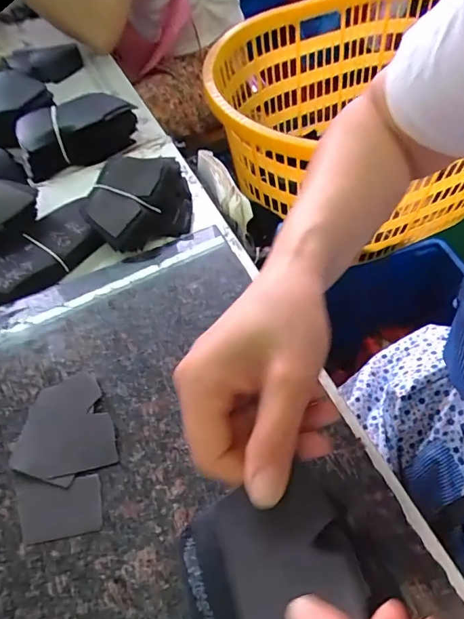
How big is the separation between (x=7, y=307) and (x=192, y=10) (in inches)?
29.58

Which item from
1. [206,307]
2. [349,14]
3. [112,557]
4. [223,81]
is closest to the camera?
[112,557]

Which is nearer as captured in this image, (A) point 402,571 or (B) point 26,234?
(A) point 402,571

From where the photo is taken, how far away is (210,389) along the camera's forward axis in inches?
8.05

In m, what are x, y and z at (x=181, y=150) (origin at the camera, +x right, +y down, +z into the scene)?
(-0.065, -0.208, 0.589)

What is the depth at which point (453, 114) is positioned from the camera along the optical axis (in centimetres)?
28.4

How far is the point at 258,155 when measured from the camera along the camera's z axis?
67.5 centimetres

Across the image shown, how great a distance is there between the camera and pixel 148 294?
40.0cm

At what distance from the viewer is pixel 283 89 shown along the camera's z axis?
91.1cm

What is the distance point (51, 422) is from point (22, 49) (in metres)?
0.818

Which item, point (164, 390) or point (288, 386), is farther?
point (164, 390)

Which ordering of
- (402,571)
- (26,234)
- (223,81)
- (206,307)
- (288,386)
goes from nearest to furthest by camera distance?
1. (288,386)
2. (402,571)
3. (206,307)
4. (26,234)
5. (223,81)

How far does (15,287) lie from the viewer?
41.7 centimetres

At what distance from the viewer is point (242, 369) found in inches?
8.26

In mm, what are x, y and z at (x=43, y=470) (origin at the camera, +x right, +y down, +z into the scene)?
(-133, 114, 303)

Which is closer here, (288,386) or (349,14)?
(288,386)

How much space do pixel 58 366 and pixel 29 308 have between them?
0.244ft

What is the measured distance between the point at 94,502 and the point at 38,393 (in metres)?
0.105

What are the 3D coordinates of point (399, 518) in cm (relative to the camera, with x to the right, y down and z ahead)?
(10.8, 13.4, 26.0)

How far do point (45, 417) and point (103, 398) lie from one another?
1.74 inches

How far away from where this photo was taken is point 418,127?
30.0cm

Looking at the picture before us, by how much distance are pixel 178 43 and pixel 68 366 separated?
2.668 ft

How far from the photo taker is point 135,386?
0.342 m
